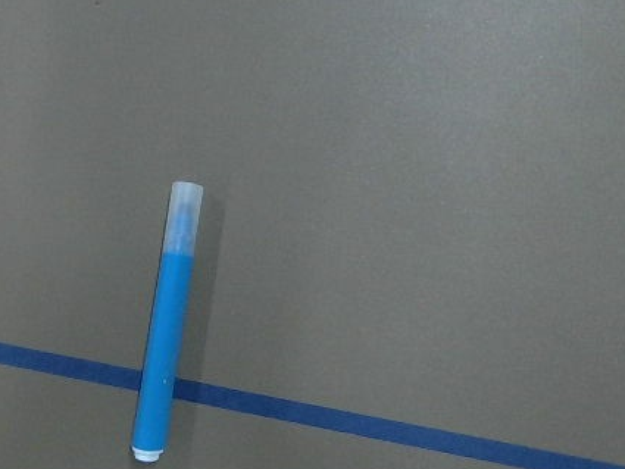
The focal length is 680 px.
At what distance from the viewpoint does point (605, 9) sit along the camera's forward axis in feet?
1.149

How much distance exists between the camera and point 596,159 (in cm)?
34.3

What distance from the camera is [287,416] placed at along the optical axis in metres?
0.329

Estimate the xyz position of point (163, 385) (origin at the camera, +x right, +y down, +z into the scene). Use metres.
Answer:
(-0.070, 0.072, 0.318)

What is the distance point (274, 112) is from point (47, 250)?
13.4 centimetres

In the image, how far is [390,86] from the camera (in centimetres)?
34.5

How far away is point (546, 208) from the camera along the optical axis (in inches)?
13.40

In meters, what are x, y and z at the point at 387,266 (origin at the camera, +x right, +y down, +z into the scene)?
(0.036, 0.016, 0.336)

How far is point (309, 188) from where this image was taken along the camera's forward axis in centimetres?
34.0

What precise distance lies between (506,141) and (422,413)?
139 mm

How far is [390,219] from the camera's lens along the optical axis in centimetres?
33.9

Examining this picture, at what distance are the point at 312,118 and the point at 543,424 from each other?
183mm

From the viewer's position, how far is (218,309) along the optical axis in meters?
0.333

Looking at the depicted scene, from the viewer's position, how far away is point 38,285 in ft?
1.088

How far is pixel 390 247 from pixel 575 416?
0.380 ft

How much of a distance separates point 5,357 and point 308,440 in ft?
0.509

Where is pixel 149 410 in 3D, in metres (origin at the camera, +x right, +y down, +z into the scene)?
(-0.076, 0.083, 0.315)

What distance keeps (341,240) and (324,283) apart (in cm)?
2.3
